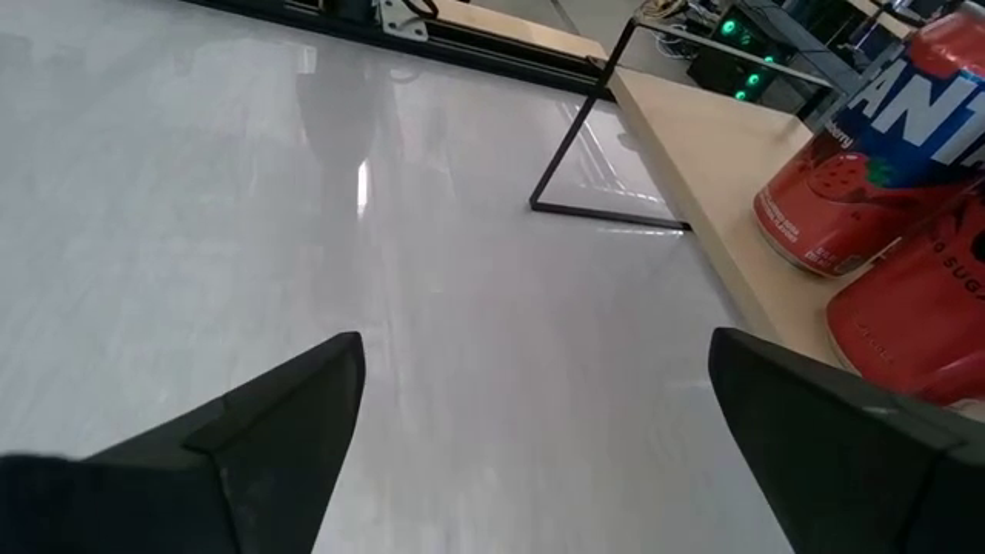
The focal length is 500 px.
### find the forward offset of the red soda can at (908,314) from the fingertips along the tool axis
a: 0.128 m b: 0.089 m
b

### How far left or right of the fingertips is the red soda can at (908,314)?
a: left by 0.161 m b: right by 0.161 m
b

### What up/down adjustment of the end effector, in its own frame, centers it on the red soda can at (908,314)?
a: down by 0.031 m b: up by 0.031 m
a

